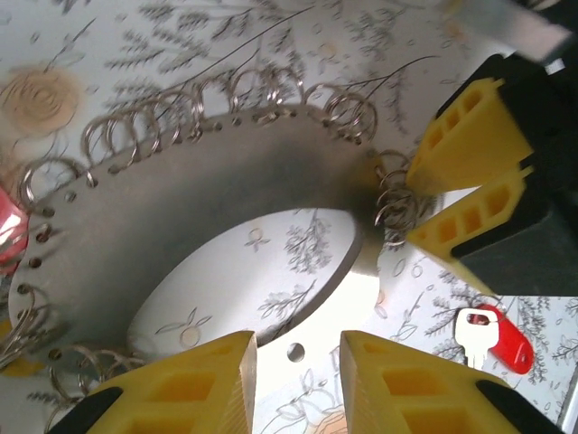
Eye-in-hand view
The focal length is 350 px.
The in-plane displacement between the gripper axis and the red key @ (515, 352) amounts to 12.5 centimetres to the right and 8.4 centimetres down.
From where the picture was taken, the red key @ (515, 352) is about 19.9 centimetres away.
